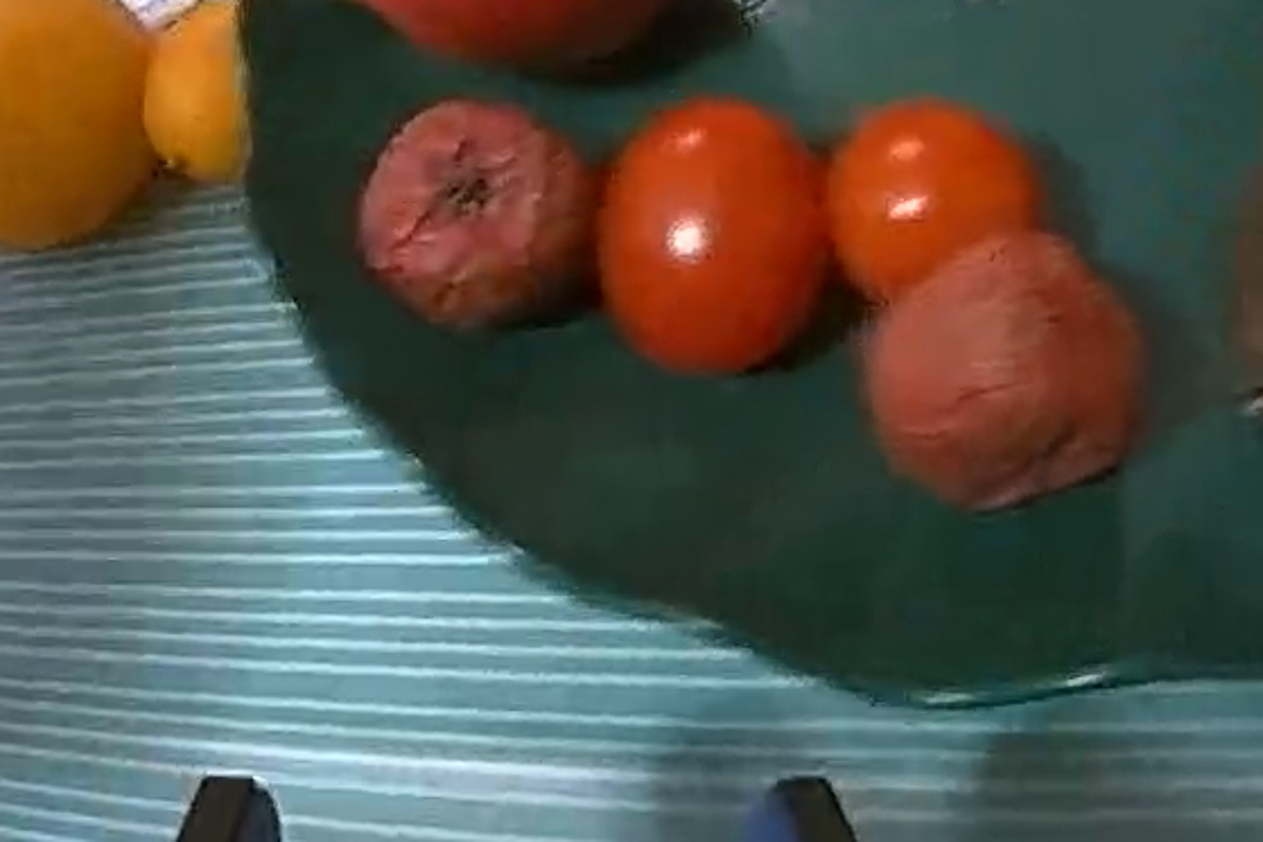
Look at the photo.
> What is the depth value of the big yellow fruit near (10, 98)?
Around 21.3 centimetres.
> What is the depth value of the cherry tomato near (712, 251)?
Around 16.8 centimetres.
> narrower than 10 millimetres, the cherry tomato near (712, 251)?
no
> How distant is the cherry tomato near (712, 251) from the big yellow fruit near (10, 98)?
roughly 12.2 centimetres
